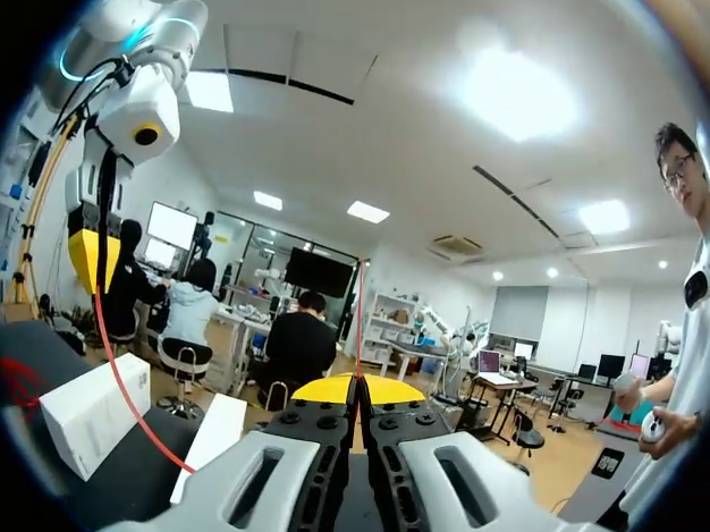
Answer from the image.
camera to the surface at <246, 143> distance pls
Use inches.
103.9 inches
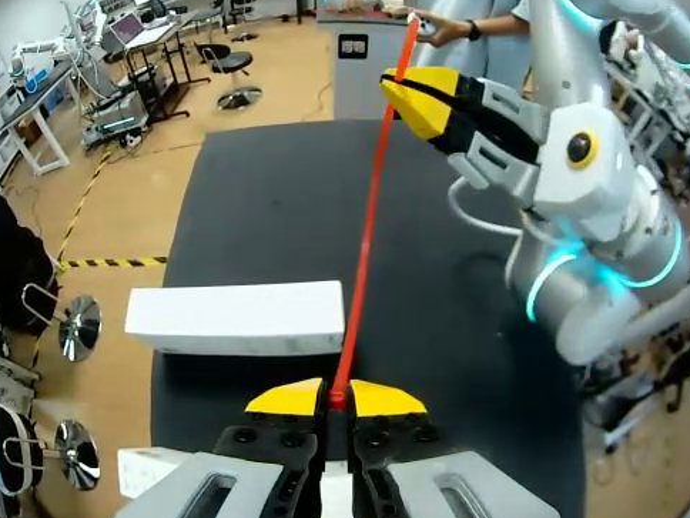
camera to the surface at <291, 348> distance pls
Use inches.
14.6 inches
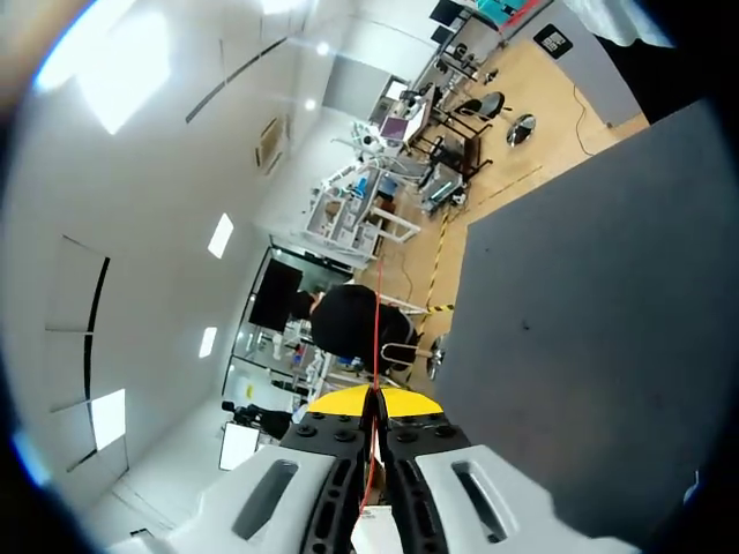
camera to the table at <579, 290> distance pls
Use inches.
9.4 inches
